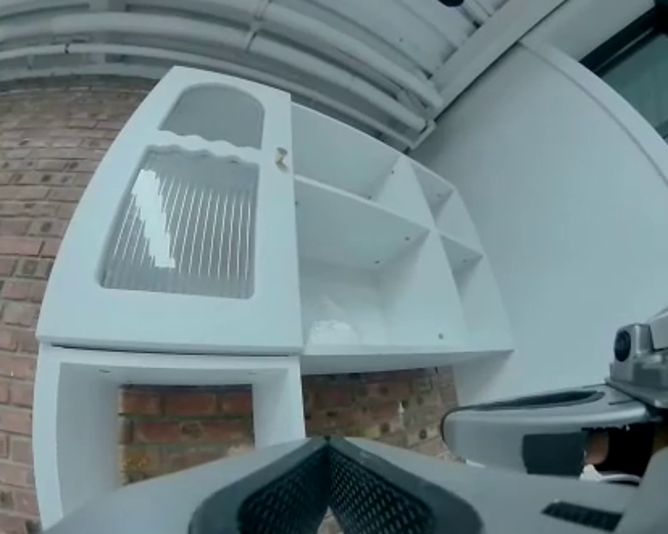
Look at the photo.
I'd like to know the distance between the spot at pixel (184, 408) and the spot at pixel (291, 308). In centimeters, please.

Roughly 35.6 centimeters.

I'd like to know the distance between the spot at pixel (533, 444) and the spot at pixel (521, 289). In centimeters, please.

Roughly 103.6 centimeters.

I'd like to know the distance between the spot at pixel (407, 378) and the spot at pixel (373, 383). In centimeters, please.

Roughly 14.5 centimeters.

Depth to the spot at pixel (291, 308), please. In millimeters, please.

The camera is 287 millimeters from the spot at pixel (291, 308).

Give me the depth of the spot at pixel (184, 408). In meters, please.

About 0.387 meters.

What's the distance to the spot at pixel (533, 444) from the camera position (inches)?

It's about 2.6 inches away.

